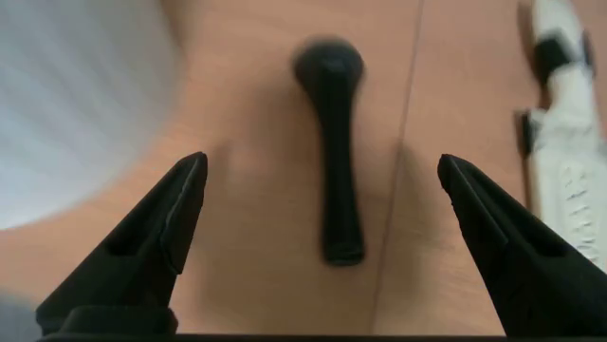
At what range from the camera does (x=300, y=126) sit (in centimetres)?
19.1

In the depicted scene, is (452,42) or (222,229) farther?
(452,42)

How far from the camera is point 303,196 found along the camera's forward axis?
0.170 meters

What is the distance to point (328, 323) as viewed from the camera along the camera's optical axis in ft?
0.469

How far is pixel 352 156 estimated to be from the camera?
0.179 m

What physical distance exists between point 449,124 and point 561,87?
0.274 feet

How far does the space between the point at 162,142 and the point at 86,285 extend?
0.122 m

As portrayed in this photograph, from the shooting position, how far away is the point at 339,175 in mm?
169

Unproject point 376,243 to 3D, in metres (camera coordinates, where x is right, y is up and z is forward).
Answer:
(0.039, -0.038, 0.160)

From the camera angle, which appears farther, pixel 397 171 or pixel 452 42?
pixel 452 42

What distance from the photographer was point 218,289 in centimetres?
14.7

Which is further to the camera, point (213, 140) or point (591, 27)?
point (591, 27)

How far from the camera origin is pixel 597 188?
17.6 cm

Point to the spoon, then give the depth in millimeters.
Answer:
(332, 151), 175 millimeters

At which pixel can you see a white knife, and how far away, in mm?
(568,142), 186 mm

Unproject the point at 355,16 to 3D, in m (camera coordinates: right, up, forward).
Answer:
(0.043, 0.123, 0.248)

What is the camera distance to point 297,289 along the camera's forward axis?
0.488 ft

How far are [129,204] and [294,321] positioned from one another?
0.103m

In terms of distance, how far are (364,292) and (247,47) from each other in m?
0.175
